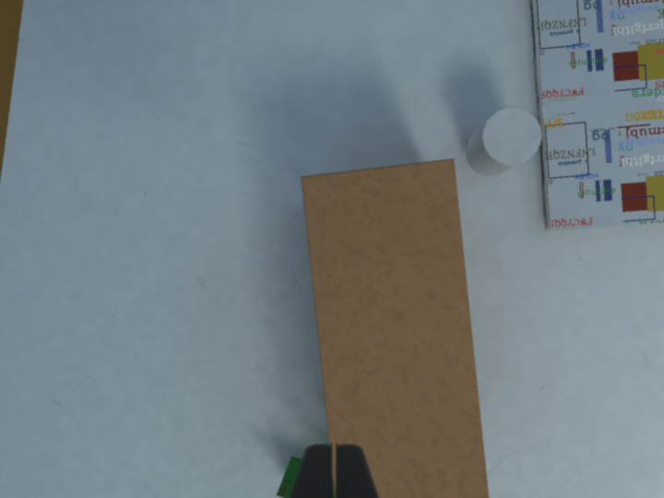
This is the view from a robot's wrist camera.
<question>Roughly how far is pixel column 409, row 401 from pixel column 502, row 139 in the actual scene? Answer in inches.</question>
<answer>5.8</answer>
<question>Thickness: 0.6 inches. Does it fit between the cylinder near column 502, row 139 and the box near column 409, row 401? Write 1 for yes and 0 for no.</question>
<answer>1</answer>
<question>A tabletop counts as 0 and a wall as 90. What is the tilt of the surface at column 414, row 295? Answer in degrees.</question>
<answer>0</answer>
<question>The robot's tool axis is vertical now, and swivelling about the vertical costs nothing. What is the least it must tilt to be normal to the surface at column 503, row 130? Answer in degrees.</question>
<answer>0</answer>
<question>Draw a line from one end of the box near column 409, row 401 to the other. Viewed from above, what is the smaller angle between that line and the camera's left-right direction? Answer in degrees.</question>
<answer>84</answer>
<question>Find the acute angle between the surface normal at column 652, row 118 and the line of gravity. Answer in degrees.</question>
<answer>0</answer>
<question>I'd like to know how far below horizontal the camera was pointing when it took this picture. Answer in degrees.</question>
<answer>85</answer>
